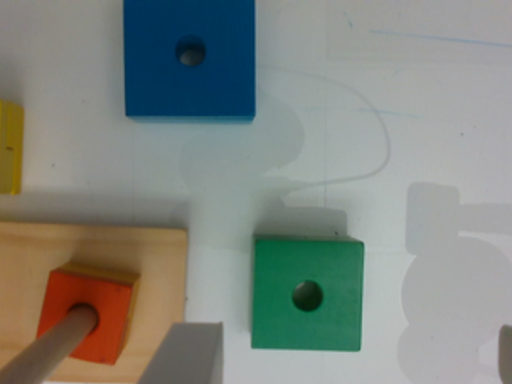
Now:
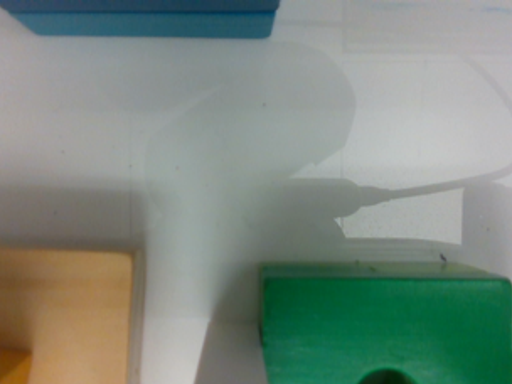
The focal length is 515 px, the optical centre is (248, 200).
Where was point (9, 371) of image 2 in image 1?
[135, 280]
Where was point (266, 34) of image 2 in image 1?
[249, 121]
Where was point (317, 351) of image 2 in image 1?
[271, 271]
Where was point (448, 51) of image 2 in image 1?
[339, 129]
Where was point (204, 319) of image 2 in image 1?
[218, 262]
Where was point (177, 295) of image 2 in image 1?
[205, 251]
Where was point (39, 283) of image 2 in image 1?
[143, 243]
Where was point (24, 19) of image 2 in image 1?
[133, 118]
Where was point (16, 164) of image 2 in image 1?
[124, 185]
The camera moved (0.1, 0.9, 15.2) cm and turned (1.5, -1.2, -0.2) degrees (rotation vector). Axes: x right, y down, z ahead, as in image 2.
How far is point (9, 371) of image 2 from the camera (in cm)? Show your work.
Same point in image 1: (135, 280)
Lens distortion: small
Without the rotation = (135, 280) rotated by (-1.5, 1.2, 0.2) degrees = (145, 293)
Parallax in x = 145 - 9 = 136 px
Pixels from centre = 145 - 248 = -103 px
Depth = (focal length * move right - pixels from centre * move ahead) / parallax = (515 * 0.1 - (-103) * 15.2) / 136 = (51.5 - (-1565.6)) / 136 = 1617.1 / 136 = 11.9 cm
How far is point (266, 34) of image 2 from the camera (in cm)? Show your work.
Same point in image 1: (249, 121)
Lens distortion: small
Without the rotation = (249, 121) rotated by (-1.5, 1.2, 0.2) degrees = (260, 135)
Parallax in y = 135 - 34 = 101 px
Pixels from centre = 135 - 200 = -65 px
Depth = (focal length * move down - pixels from centre * move ahead) / parallax = (515 * 0.9 - (-65) * 15.2) / 101 = (463.5 - (-988)) / 101 = 1451.5 / 101 = 14.4 cm
